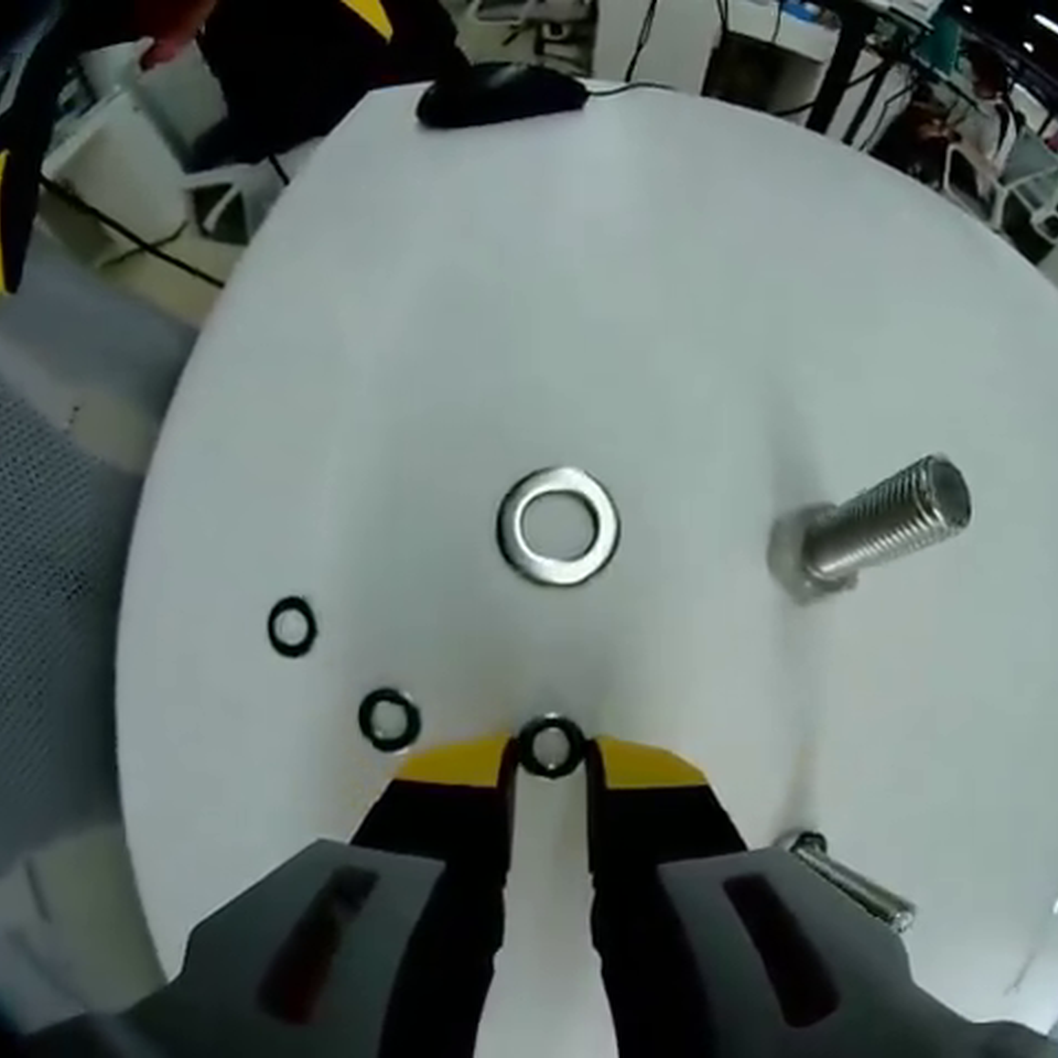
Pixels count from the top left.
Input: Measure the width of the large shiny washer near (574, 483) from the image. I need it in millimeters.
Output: 34mm.
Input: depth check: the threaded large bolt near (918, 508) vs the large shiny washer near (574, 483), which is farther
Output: The large shiny washer.
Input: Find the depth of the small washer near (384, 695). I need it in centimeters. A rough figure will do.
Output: 12cm.
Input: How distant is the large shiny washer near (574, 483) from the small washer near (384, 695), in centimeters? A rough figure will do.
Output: 8cm.
